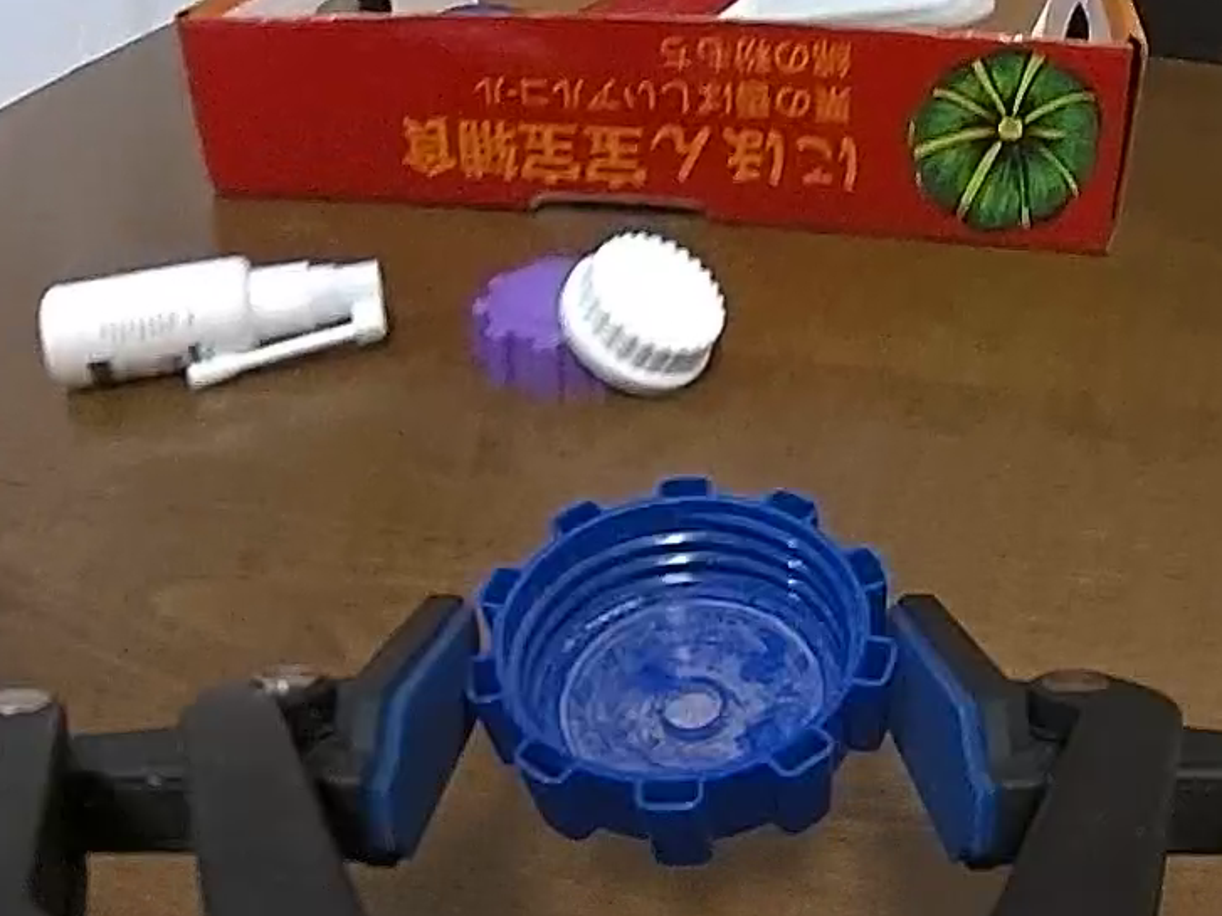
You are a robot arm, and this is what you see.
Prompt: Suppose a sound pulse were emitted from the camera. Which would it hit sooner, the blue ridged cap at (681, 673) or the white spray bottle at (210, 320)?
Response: The blue ridged cap.

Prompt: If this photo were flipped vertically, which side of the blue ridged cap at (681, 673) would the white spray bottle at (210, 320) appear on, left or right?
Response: Left.

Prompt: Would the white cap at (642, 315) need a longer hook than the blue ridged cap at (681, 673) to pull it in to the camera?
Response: Yes.

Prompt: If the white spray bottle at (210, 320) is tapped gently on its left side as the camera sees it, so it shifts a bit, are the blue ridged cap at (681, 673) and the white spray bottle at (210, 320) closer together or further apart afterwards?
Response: Closer together.

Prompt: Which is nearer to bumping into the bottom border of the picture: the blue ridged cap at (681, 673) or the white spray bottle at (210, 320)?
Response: The blue ridged cap.

